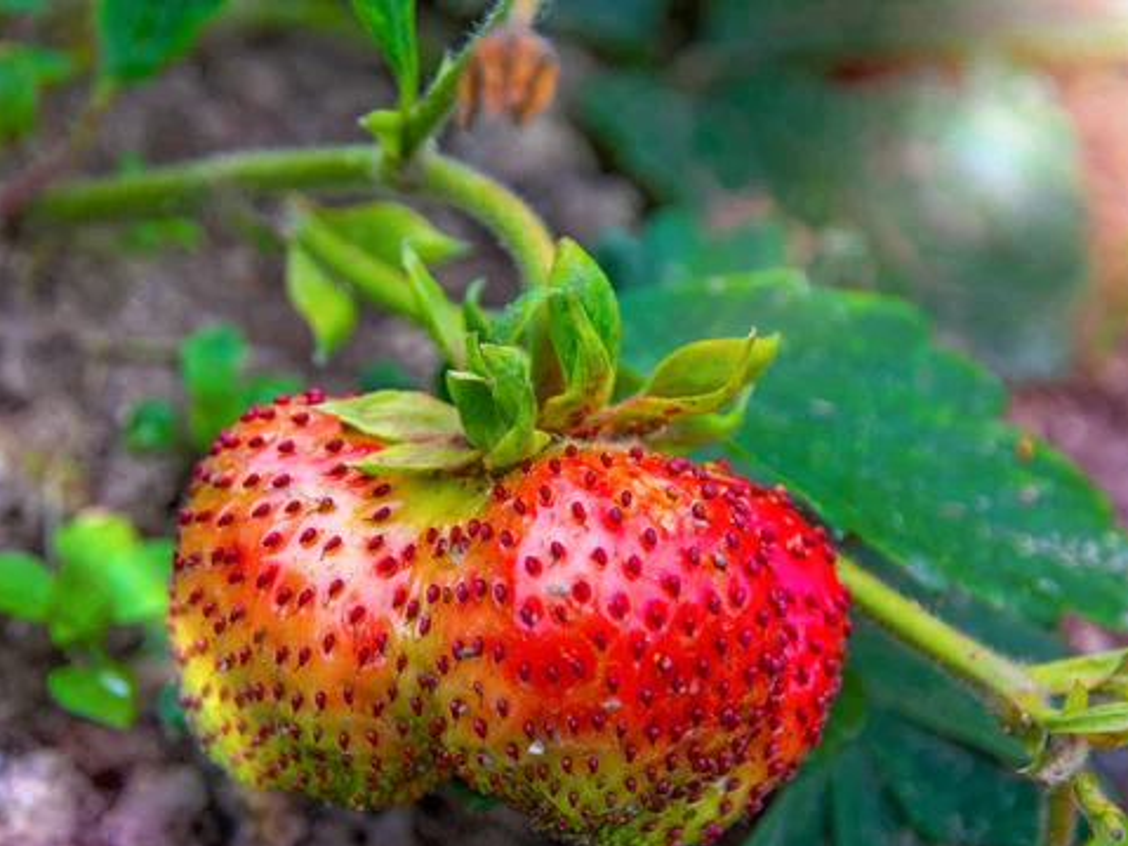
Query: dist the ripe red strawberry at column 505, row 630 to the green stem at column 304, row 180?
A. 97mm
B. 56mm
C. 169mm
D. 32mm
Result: B.
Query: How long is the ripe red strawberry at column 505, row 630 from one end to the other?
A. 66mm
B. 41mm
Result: B.
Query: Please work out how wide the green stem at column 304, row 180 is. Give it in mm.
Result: 3mm
